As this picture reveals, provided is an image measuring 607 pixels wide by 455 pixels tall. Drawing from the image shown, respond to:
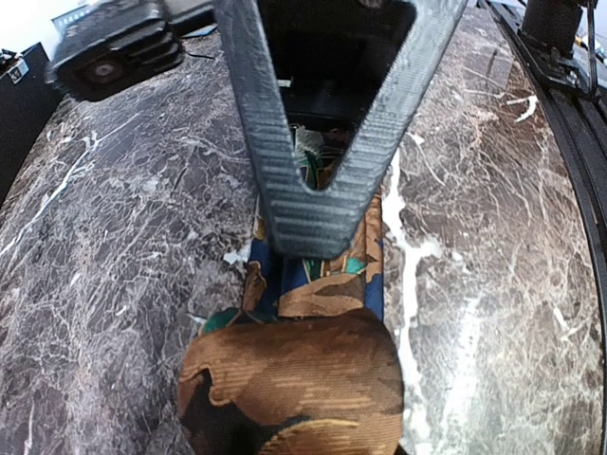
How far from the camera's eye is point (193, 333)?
12.2cm

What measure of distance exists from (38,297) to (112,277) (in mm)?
54

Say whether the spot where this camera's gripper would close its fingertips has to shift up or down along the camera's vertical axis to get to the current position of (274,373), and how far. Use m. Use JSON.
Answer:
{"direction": "up", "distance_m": 0.028}

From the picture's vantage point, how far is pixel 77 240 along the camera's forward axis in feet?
0.522

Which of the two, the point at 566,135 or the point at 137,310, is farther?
the point at 566,135

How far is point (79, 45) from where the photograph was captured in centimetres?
8.8

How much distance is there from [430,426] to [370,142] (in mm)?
68

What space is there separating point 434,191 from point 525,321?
76mm

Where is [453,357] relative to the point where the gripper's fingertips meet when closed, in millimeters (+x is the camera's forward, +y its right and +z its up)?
(12, 56, 6)

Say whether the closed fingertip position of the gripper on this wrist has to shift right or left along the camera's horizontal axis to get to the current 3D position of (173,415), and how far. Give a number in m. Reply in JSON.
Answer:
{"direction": "left", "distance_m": 0.048}

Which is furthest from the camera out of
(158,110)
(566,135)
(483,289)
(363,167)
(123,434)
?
(158,110)

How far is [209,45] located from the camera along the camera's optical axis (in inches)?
11.81

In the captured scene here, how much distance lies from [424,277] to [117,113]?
26.4 centimetres

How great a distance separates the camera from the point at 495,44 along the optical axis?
0.854 feet

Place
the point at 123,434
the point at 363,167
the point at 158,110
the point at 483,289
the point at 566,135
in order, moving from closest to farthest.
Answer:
1. the point at 363,167
2. the point at 123,434
3. the point at 483,289
4. the point at 566,135
5. the point at 158,110

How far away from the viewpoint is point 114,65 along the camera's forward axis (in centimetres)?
10.2

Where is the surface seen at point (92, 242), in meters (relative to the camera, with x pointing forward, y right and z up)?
(0.156, -0.113, -0.007)

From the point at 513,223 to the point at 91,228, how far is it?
8.88 inches

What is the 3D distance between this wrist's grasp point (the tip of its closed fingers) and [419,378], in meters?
0.043

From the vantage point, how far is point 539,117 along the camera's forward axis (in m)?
0.182

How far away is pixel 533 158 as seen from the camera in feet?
0.520

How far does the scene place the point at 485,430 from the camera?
86 millimetres

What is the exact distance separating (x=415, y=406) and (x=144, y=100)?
11.14 inches

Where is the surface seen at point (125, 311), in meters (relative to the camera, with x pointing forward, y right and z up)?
(0.130, -0.077, -0.037)

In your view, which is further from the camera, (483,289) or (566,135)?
(566,135)

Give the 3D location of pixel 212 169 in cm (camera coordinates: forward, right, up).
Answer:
(17.8, -4.7, 3.4)

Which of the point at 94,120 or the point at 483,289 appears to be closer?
the point at 483,289
